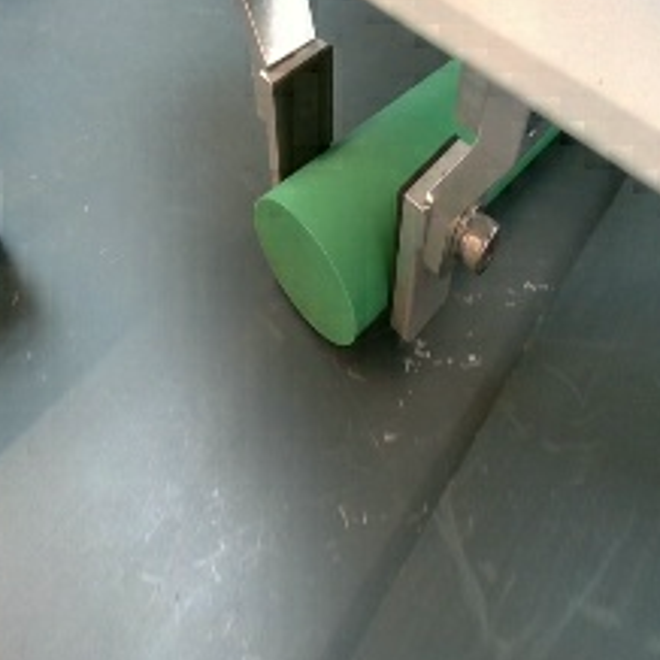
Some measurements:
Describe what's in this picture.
A metal two-jaw gripper is positioned around a smooth green rod with an oval end face, on a scuffed dark gray surface.
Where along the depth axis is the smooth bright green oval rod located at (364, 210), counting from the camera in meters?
0.126 metres
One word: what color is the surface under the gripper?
Gray
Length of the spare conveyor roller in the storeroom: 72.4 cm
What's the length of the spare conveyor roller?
72.4 cm
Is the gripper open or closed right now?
It's open, with its jaws apart on either side of the object.
